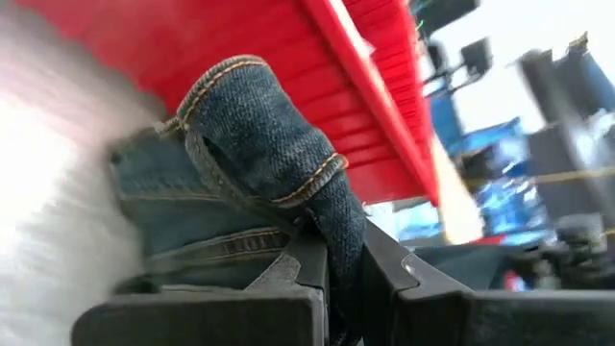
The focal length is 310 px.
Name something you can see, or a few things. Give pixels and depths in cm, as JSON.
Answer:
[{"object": "jeans", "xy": [312, 192], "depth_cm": 8.5}]

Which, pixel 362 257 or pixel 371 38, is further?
pixel 371 38

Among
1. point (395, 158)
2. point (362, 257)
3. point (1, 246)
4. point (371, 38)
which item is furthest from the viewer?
point (371, 38)

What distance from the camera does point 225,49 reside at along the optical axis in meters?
0.25

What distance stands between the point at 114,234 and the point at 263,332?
0.27m

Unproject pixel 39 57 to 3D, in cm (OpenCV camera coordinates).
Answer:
(-21.5, -9.5, 24.5)

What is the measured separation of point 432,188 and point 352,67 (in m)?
0.26

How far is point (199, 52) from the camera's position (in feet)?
0.83

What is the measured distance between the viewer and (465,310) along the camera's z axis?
3.5cm

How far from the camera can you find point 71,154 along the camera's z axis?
0.807 ft

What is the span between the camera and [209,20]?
223mm

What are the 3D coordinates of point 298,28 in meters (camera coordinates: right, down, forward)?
(-0.008, -0.104, 0.218)

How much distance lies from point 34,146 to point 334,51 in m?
0.23

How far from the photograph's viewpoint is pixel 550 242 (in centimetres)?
42.5

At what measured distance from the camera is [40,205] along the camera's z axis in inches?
8.69

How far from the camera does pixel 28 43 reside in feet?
0.79

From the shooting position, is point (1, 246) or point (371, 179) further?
point (371, 179)

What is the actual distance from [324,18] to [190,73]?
13.9 cm
